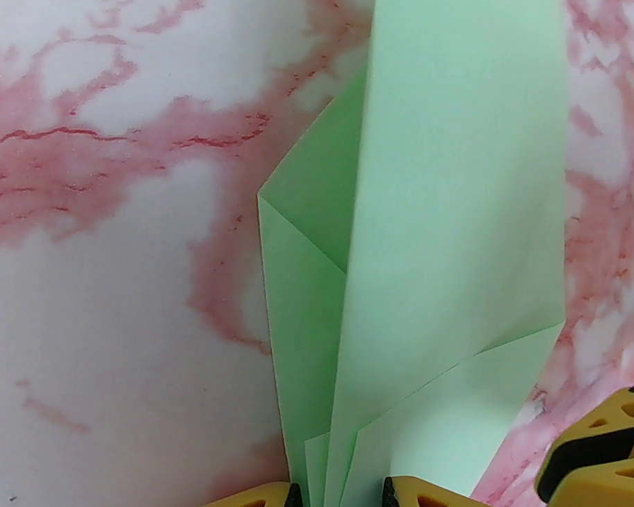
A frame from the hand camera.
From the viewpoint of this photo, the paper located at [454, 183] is 103 mm away.
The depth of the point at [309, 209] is 87 mm.
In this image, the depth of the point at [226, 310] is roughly 82 mm.
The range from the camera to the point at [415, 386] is 99 mm.
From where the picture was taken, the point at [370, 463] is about 93 mm away.
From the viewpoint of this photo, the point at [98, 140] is 69 mm away.
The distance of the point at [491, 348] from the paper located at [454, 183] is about 45 mm.
